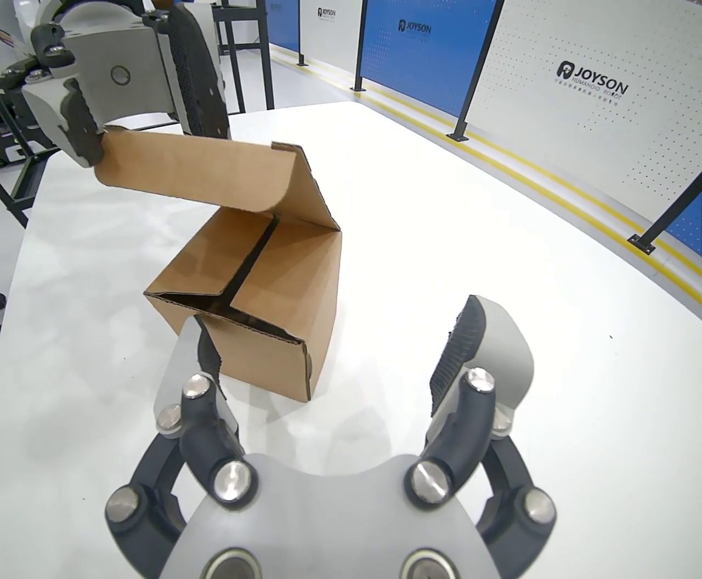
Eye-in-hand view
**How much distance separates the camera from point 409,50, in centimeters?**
About 211.8 centimeters

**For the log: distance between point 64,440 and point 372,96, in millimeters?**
About 3361 millimeters

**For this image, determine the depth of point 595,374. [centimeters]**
About 19.4 centimeters

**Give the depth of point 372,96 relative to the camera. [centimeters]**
About 269.5 centimeters

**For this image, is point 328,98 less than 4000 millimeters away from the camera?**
Yes

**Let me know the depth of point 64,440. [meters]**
About 0.152 meters

